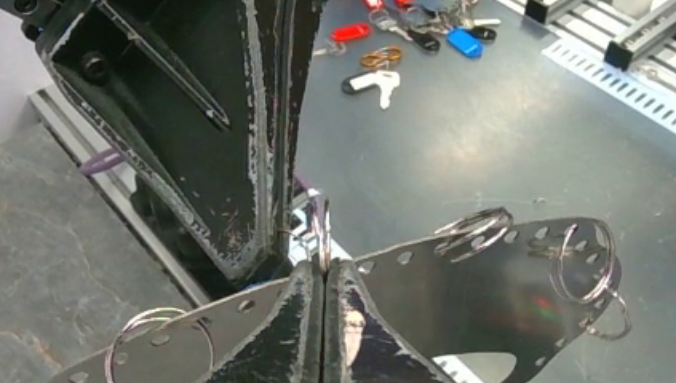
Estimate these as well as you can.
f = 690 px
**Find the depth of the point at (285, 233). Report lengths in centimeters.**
16.4cm, roughly.

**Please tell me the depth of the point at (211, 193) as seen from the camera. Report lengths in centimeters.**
That's 16.6cm.

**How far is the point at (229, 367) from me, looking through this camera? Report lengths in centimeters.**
9.1cm, roughly.

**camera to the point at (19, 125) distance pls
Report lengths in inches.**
The camera is 30.5in from the point at (19, 125).

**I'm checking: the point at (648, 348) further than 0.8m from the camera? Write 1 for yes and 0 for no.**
0

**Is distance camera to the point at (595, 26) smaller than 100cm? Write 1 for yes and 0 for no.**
1

